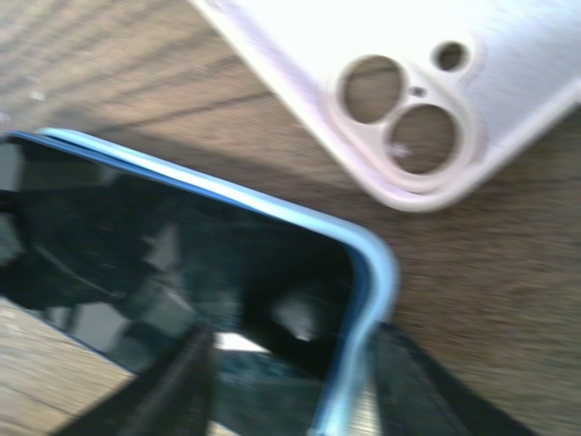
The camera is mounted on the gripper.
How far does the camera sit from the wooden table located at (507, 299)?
8 centimetres
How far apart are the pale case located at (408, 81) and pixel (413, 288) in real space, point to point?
5 centimetres
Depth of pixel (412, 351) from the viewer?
7 centimetres
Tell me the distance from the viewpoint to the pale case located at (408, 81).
8 centimetres
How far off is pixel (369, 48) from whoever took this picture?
9 centimetres
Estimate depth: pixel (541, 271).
8 centimetres
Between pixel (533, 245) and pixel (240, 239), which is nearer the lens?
Pixel (533, 245)
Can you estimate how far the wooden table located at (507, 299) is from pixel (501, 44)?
6 centimetres
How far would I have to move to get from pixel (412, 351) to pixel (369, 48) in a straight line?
7 centimetres
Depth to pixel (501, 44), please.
7 centimetres
